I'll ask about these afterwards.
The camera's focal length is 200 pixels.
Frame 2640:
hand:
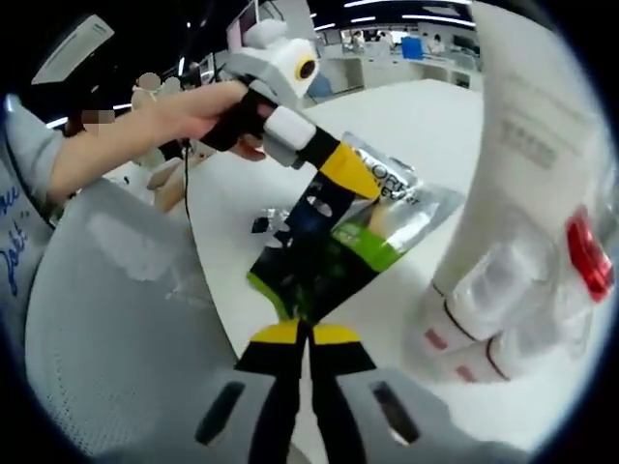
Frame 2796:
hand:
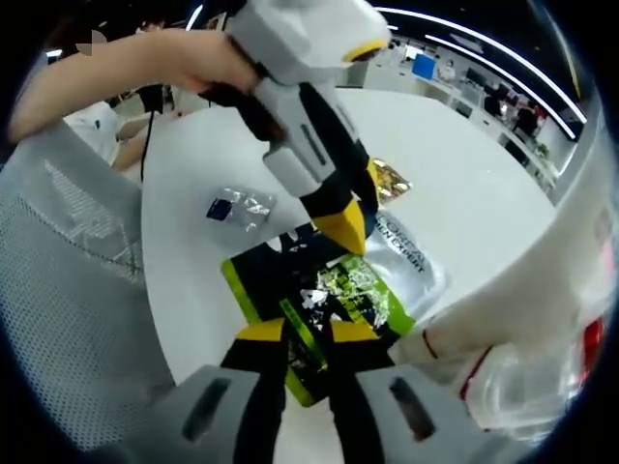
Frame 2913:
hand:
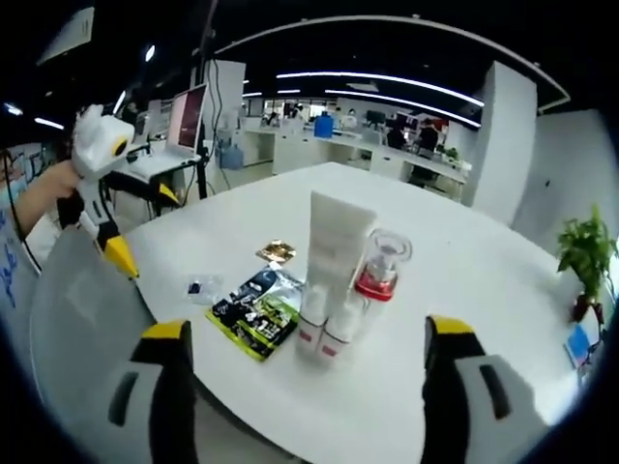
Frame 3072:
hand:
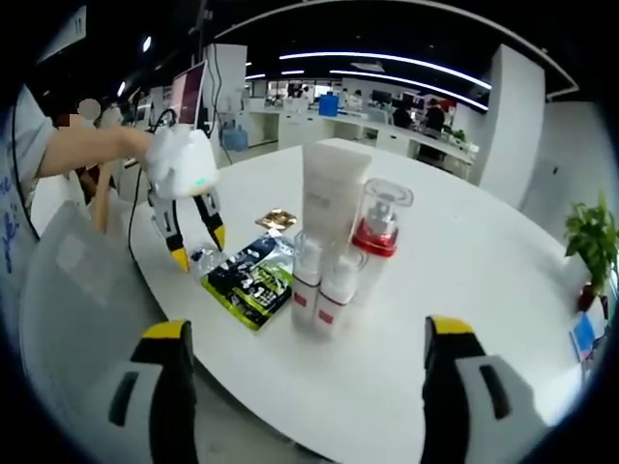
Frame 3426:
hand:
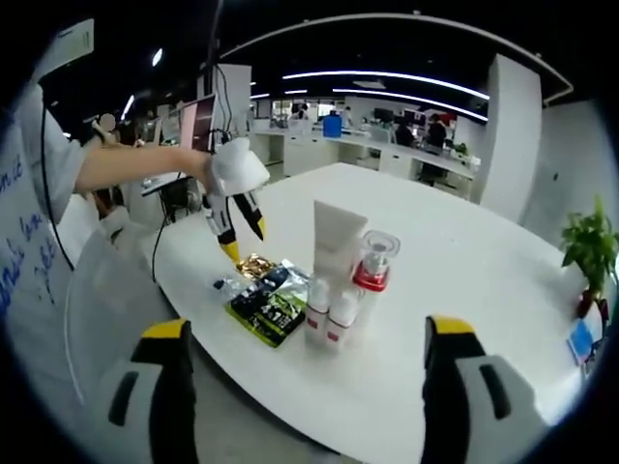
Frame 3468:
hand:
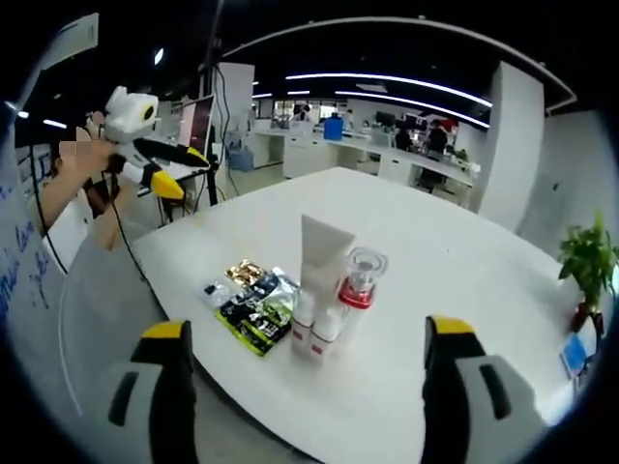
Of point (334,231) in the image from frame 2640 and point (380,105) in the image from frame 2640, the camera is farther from point (380,105) in the image from frame 2640.
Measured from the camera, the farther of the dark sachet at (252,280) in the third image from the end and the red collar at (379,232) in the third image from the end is the dark sachet.
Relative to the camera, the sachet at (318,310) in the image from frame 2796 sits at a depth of 12.7 cm.
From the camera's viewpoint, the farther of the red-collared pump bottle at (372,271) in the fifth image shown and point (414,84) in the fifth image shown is point (414,84) in the fifth image shown.
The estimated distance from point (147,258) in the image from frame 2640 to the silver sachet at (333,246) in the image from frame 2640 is 22.2 cm.
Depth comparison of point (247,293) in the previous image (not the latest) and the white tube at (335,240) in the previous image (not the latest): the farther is point (247,293) in the previous image (not the latest).
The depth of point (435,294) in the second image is 13.9 cm.
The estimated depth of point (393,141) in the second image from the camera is 28.8 cm.
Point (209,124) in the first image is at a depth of 15.4 cm.
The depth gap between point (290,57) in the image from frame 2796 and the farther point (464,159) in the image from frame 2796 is 24.1 cm.
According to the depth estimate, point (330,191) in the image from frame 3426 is 76.9 cm from the camera.
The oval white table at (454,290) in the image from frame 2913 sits 32.6 cm from the camera.
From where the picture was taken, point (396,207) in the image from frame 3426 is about 66.9 cm away.
